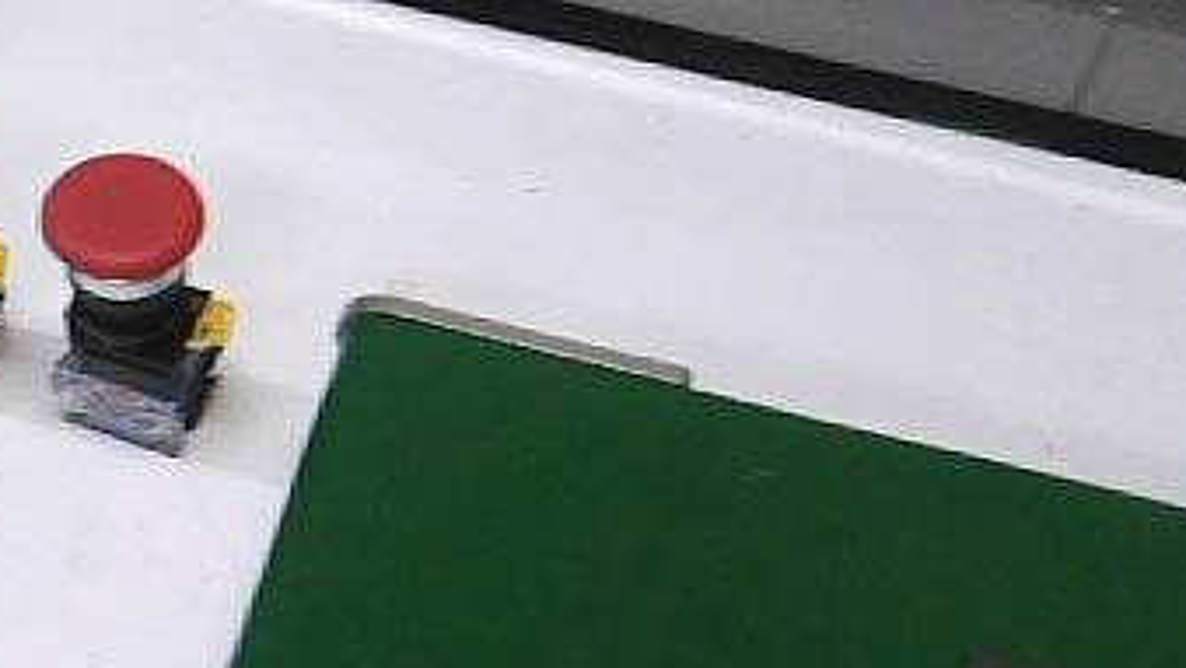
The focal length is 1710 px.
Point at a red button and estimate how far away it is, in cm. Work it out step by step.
Pixel: (127, 215)
Edges: (43, 216), (204, 216)
Span in the image = 204 − 43 = 161 px
Real span ≈ 3.7 cm
Depth = focal length × real span ÷ span in the image = 1710 × 3.7 ÷ 161 = 39.3 cm
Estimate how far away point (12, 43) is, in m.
0.537
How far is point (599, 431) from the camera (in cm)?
37.4
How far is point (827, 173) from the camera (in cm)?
52.1
